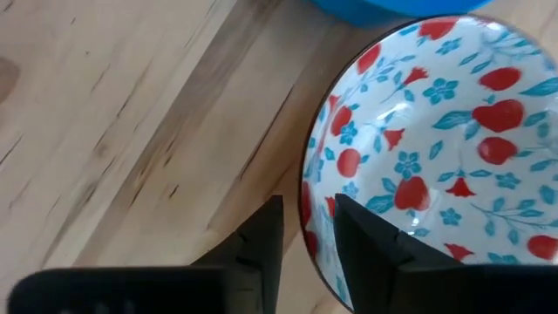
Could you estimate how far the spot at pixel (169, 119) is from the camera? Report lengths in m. 0.141
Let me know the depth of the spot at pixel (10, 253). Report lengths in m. 0.131
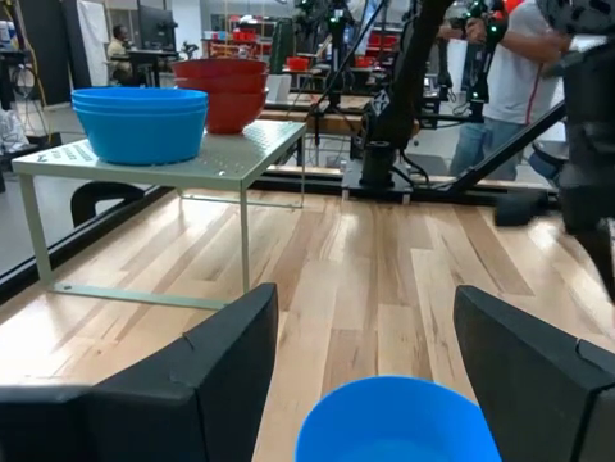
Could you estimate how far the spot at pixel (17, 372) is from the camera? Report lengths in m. 0.342
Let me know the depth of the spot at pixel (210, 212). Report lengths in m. 0.685
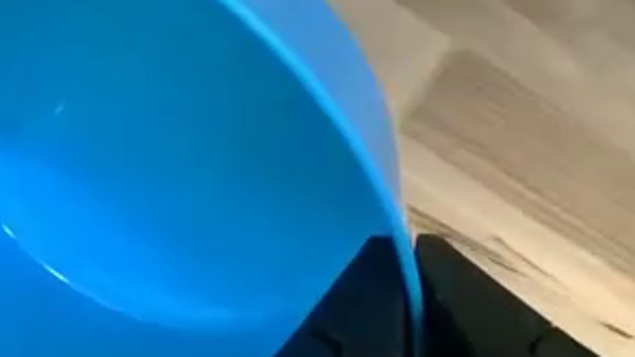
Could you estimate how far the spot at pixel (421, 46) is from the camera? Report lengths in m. 0.195
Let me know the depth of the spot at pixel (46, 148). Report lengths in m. 0.146
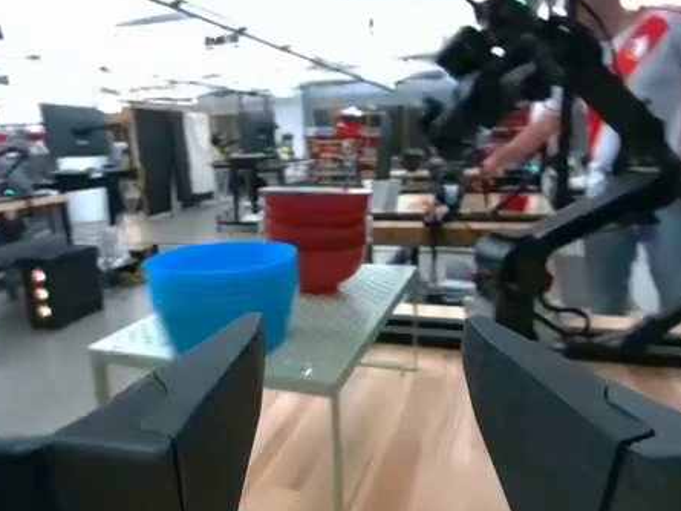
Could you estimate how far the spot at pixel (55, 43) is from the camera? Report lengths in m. 4.327
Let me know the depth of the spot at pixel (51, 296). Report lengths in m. 3.230
